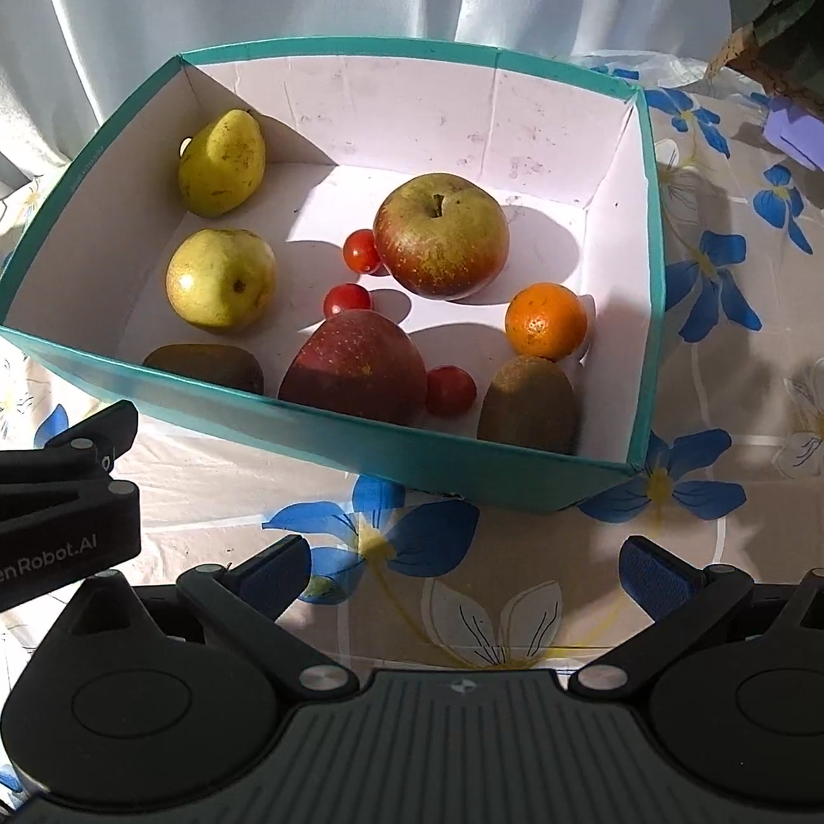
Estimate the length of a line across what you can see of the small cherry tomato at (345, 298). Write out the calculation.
Real span ≈ 2.5 cm
Endpoints: (323, 303), (369, 293)
Span in the image = √((369 − 323)² + (303 − 293)²) = 47 px
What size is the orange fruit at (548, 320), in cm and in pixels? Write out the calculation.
Real span ≈ 4.2 cm
Endpoints: (505, 313), (587, 328)
Span in the image = √((587 − 505)² + (328 − 313)²) = 83 px
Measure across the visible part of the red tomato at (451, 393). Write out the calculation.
Real span ≈ 2.5 cm
Endpoints: (451, 366), (451, 416)
Span in the image = 416 − 366 = 50 px
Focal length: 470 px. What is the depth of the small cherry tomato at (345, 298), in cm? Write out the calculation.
Depth = focal length × real span / span in the image = 470 × 2.5 / 47 = 25.0 cm
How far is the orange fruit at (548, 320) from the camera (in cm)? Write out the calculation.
Depth = focal length × real span / span in the image = 470 × 4.2 / 83 = 23.8 cm
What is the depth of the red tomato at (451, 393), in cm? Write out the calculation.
Depth = focal length × real span / span in the image = 470 × 2.5 / 50 = 23.5 cm
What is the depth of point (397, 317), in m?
0.259
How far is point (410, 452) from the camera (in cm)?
15.1
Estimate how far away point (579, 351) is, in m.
0.246
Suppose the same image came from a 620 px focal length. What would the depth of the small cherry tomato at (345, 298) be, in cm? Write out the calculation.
Depth = focal length × real span / span in the image = 620 × 2.5 / 47 = 33.0 cm
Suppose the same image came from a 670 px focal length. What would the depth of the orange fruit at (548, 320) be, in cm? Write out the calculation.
Depth = focal length × real span / span in the image = 670 × 4.2 / 83 = 33.9 cm
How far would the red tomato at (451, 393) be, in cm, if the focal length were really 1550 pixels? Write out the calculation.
Depth = focal length × real span / span in the image = 1550 × 2.5 / 50 = 77.5 cm
